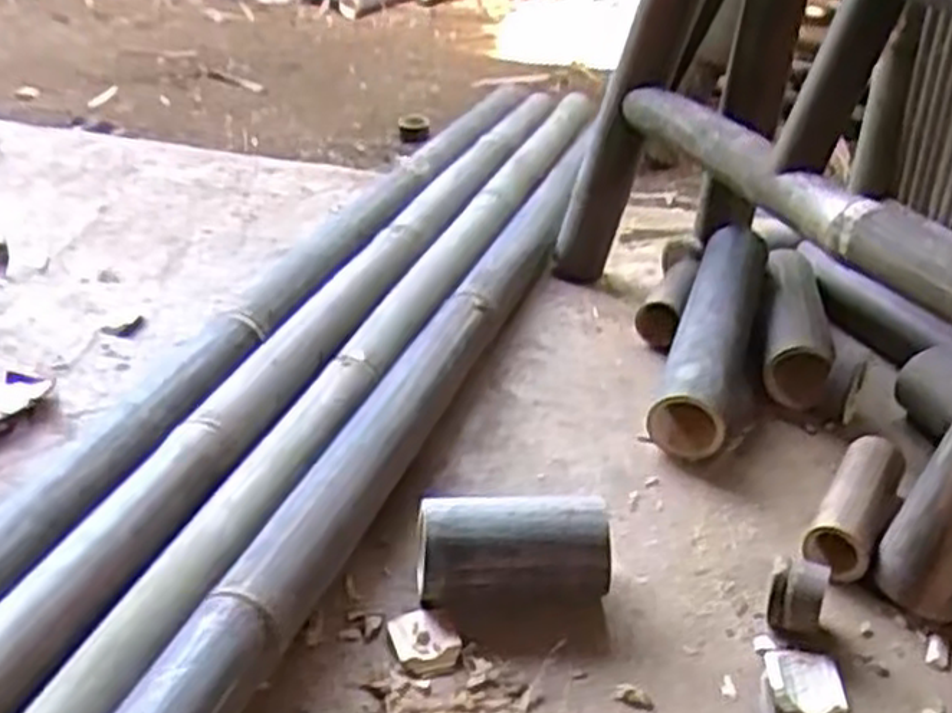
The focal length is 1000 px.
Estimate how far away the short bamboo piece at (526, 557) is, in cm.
77.6
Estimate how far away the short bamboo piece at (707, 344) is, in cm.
107.5
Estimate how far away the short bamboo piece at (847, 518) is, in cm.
86.5
